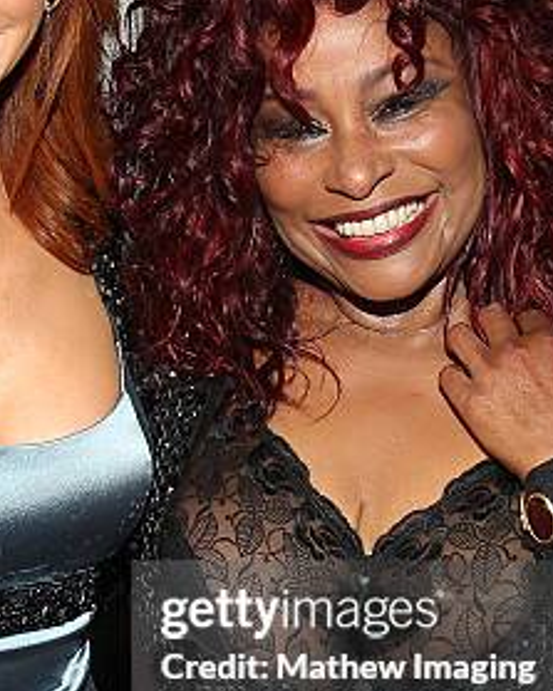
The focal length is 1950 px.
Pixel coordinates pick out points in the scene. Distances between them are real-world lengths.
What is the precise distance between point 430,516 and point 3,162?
1.65 feet

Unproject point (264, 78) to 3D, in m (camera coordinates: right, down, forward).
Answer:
(-0.01, -0.22, 1.64)

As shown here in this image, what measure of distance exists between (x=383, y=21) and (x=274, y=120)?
12 centimetres

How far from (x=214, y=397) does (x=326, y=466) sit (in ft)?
0.41

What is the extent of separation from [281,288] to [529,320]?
0.75ft

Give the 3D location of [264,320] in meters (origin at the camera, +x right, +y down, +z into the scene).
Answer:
(-0.01, -0.02, 1.76)

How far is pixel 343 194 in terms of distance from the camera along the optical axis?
161 centimetres

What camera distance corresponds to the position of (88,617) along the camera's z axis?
174 centimetres

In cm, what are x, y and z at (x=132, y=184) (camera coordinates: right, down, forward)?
(-13, -15, 179)

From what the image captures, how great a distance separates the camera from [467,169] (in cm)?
166

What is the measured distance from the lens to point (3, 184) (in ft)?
5.80

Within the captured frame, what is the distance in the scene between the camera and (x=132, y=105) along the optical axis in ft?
5.89

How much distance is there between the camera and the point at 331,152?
1.63 metres

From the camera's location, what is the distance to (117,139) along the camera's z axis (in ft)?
5.98

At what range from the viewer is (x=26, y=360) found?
65.7 inches

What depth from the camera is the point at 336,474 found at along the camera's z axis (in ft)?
5.50

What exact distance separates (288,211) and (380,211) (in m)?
0.09

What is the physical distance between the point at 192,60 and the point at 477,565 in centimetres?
50
